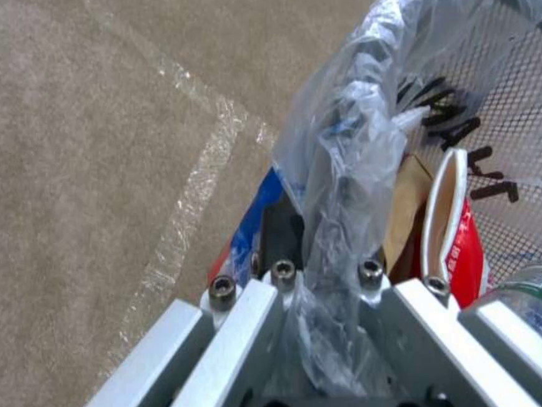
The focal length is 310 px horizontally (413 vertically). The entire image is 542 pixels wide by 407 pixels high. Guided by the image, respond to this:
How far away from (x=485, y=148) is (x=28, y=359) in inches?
18.20

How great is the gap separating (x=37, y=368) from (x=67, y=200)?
164 mm

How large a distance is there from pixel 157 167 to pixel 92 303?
175 millimetres

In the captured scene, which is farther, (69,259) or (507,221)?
(69,259)

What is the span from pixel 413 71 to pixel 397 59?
0.04 m

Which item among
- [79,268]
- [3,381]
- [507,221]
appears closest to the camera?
[507,221]

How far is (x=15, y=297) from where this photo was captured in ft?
1.20

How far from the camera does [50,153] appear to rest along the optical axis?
442 mm

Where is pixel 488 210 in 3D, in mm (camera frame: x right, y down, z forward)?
(142, 3, 193)

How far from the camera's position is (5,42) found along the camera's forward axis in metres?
0.48

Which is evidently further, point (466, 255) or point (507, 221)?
point (507, 221)

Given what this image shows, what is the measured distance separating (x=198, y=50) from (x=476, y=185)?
0.55 meters

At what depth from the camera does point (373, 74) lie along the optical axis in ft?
0.33

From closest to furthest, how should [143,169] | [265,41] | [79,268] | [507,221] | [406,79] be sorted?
1. [406,79]
2. [507,221]
3. [79,268]
4. [143,169]
5. [265,41]

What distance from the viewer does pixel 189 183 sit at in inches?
19.37

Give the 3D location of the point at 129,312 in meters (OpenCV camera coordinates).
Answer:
(-0.182, 0.105, 0.396)

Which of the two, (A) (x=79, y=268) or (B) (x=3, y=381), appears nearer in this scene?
(B) (x=3, y=381)

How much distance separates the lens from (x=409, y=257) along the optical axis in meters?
0.16

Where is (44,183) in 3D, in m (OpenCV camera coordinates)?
(-0.314, -0.021, 0.424)

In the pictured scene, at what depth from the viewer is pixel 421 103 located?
164 mm

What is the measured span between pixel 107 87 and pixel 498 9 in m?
0.55

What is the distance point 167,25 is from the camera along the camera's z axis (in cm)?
61.0

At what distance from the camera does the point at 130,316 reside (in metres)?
0.40
